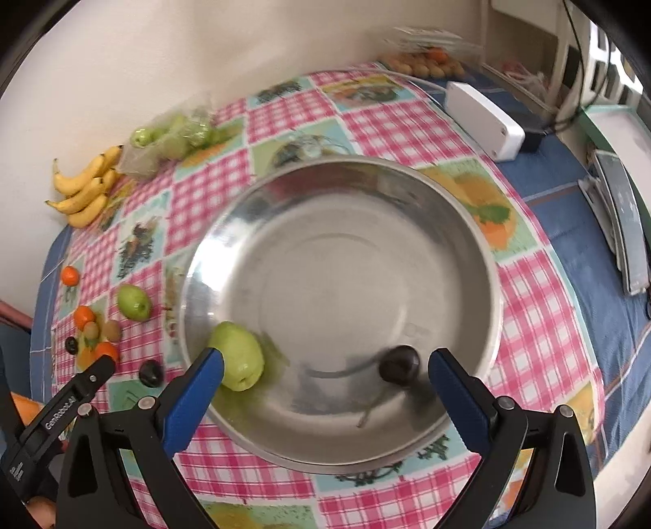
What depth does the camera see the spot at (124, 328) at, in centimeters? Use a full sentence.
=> The camera's distance to the spot at (124, 328) comes out to 22.1 centimeters.
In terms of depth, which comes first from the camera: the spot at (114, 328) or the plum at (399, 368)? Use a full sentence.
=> Between the spot at (114, 328) and the plum at (399, 368), the lens is nearest to the plum at (399, 368).
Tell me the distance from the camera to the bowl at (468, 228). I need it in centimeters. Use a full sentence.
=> Along the camera's viewing axis, the bowl at (468, 228) is 14.9 centimeters out.
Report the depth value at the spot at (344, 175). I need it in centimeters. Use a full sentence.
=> The spot at (344, 175) has a depth from the camera of 20.1 centimeters.
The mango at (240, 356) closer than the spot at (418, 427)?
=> No.
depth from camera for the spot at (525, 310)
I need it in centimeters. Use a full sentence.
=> The spot at (525, 310) sits 14.6 centimeters from the camera.
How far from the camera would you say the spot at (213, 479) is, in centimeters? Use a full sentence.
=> The z-distance from the camera to the spot at (213, 479) is 14.3 centimeters.
